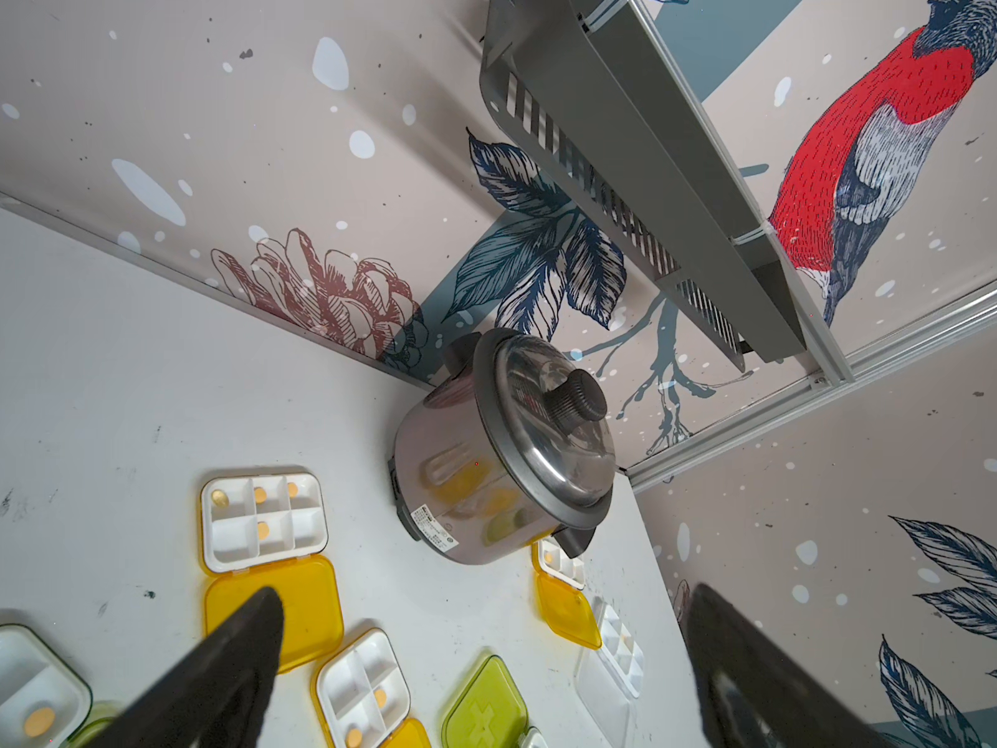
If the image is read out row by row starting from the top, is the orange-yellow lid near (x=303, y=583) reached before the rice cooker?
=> No
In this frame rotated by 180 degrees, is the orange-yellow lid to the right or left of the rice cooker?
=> Right
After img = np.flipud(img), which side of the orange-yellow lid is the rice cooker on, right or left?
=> Right
